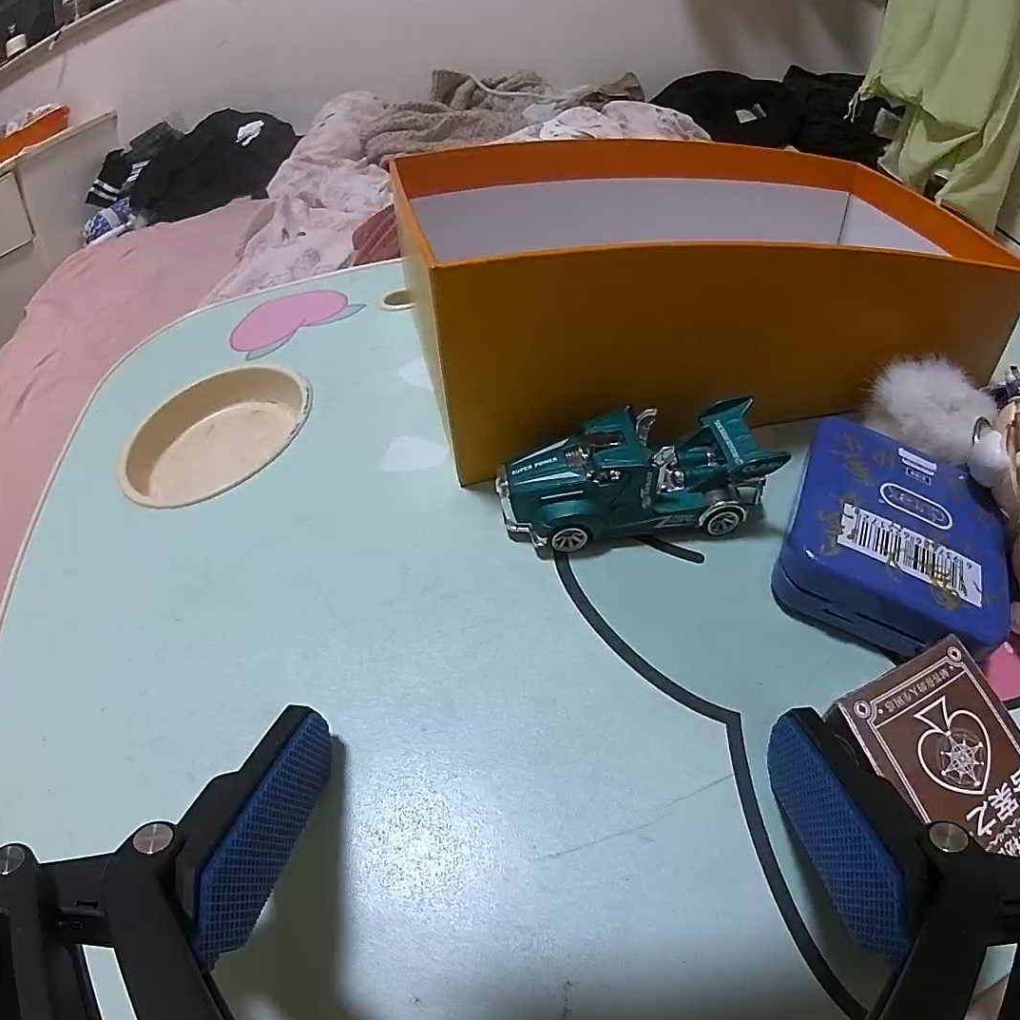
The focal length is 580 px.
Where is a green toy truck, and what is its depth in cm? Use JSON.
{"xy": [599, 482], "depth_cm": 13.9}
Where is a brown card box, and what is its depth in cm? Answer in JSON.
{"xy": [932, 726], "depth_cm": 9.3}
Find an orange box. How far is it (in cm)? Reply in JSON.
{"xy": [578, 280], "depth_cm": 11.6}
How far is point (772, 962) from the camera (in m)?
0.087
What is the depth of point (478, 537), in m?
0.153
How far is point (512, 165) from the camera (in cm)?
19.5
